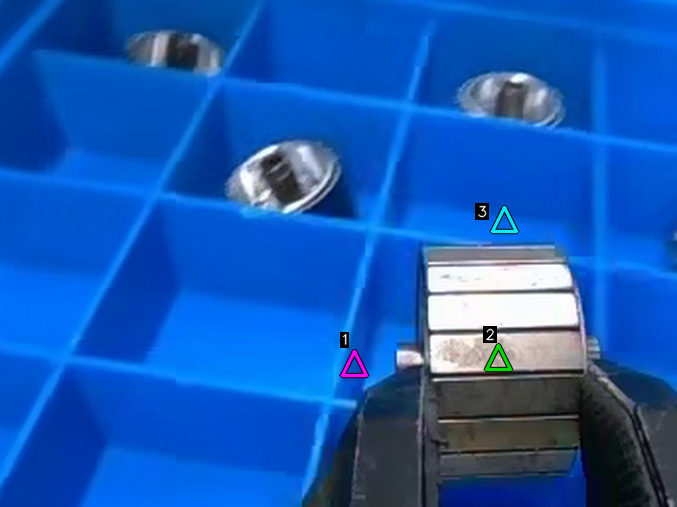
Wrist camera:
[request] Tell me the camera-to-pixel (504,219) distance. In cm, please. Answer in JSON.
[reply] {"estimate_cm": 20.7}
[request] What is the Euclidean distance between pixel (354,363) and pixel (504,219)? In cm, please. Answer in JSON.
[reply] {"estimate_cm": 7.0}
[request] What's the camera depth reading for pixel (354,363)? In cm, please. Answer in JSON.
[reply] {"estimate_cm": 16.1}
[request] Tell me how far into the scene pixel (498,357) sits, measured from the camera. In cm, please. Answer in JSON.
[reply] {"estimate_cm": 9.7}
